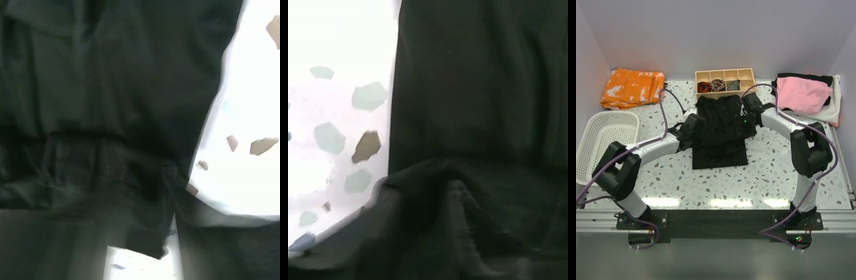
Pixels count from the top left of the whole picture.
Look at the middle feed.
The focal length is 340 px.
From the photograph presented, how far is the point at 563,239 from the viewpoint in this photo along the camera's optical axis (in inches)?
7.28

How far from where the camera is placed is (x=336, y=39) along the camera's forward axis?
175 mm

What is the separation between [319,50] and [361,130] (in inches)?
1.83

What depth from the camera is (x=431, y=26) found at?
0.17 m

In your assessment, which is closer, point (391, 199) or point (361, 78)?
point (391, 199)

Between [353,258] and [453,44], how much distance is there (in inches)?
5.06

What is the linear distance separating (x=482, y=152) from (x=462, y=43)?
58 mm

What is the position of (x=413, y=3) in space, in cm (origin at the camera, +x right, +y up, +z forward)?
(-0.7, 6.8, 16.9)

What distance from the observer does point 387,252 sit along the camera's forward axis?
103mm

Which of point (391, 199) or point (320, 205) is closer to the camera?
point (391, 199)

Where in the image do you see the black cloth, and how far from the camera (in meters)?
[510, 74], 0.175 meters

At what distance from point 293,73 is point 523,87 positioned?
0.12 meters

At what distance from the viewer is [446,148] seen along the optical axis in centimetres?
18.1

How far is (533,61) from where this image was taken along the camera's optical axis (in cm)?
17.5

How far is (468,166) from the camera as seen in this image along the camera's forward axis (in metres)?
0.18

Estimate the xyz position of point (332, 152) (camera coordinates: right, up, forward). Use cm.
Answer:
(-5.1, -0.7, 18.7)

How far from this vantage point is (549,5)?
0.17 meters
